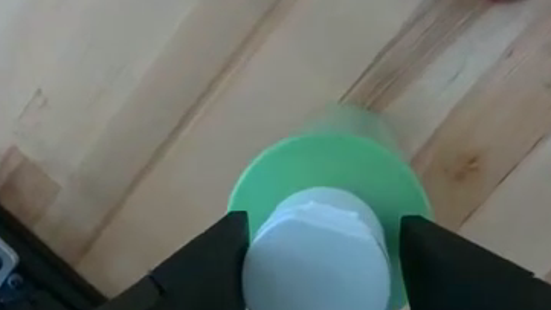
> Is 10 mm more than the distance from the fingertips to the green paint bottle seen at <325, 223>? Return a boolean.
false
